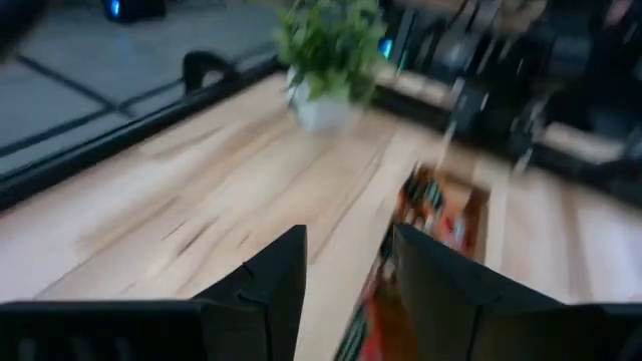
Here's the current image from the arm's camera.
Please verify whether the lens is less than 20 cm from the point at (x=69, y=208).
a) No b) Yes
a) No
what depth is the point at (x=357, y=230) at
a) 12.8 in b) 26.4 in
a) 12.8 in
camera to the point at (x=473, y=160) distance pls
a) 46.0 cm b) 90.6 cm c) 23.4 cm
a) 46.0 cm
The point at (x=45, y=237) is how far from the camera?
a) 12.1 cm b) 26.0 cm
b) 26.0 cm
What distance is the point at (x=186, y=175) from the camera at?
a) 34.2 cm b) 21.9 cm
a) 34.2 cm
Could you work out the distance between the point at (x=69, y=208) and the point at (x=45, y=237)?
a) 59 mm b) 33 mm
b) 33 mm
